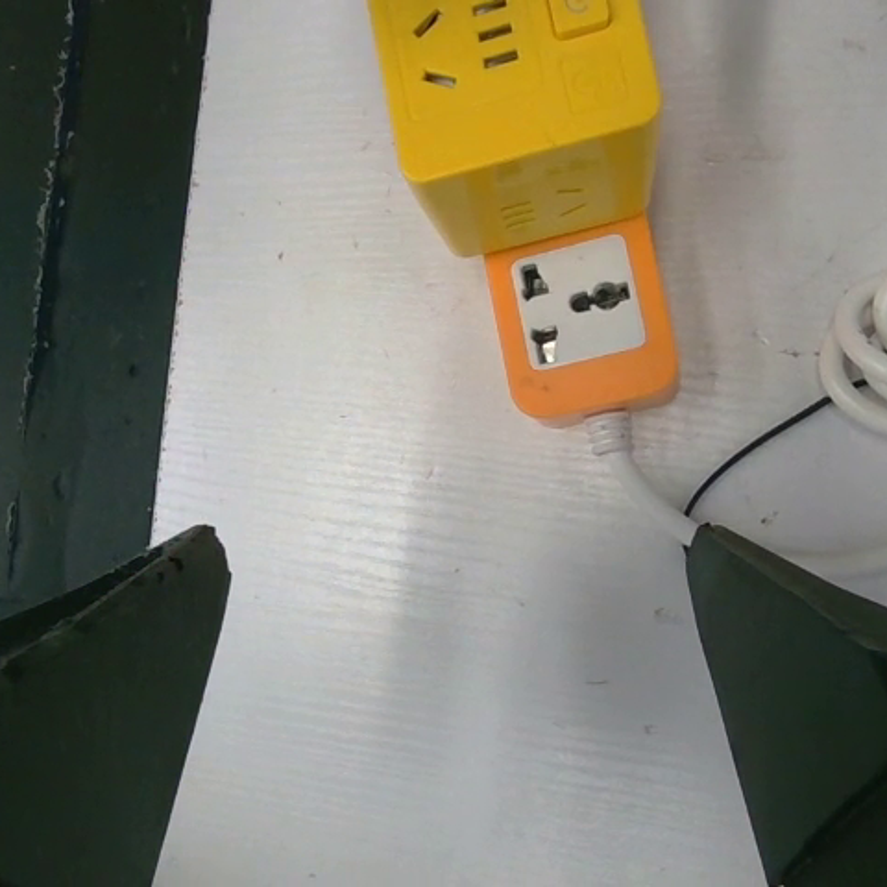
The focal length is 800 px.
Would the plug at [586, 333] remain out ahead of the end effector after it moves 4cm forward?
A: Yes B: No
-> A
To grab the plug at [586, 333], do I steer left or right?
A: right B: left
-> A
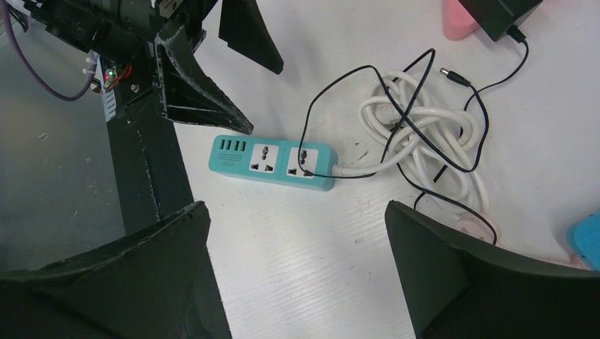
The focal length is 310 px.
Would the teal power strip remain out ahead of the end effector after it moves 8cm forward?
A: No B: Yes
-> B
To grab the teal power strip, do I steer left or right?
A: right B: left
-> B
